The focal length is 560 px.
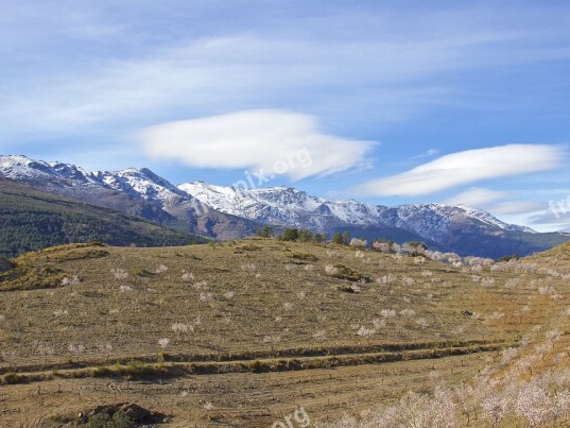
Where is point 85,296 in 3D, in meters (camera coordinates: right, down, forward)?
(-17.90, 7.46, 50.16)

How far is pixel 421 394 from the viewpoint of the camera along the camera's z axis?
120 ft

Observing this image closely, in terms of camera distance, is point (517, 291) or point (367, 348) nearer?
point (367, 348)

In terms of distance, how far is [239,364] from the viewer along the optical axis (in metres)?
40.2

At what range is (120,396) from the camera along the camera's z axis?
3370 centimetres

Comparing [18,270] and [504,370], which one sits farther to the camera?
[18,270]

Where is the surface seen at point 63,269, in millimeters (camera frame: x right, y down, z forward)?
(-22824, 5719, 57508)

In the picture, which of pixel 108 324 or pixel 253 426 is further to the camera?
pixel 108 324

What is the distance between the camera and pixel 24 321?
43573 mm

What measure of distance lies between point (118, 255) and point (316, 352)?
31.7m

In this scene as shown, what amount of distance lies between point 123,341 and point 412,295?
34449mm

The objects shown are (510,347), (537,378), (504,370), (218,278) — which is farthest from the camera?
(218,278)

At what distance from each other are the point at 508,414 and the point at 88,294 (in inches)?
1563

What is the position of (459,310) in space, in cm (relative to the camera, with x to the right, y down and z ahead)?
(1851, 1032, 6003)

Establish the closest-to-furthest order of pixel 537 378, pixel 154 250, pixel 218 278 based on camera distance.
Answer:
pixel 537 378 < pixel 218 278 < pixel 154 250

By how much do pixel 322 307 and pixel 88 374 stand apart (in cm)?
2501

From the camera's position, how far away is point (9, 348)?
38.7 m

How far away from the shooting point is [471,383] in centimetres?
3755

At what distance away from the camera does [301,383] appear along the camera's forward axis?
38625 millimetres

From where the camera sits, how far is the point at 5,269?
5489cm

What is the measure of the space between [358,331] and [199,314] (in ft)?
46.3

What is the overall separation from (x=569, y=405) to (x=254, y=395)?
1988 centimetres

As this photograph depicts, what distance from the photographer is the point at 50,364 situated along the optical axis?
121 feet
